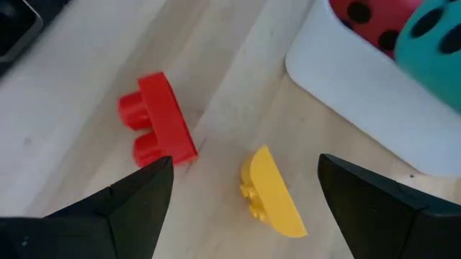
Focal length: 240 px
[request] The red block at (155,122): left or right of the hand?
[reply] left
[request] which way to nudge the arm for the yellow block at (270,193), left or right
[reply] right
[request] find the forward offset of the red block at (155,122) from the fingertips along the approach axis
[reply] ~4.5 centimetres
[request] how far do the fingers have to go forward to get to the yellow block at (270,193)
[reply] ~3.3 centimetres
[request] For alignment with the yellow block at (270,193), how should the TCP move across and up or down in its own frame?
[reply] right by 1.6 centimetres / down by 3.8 centimetres
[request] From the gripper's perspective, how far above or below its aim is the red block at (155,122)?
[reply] up by 0.7 centimetres
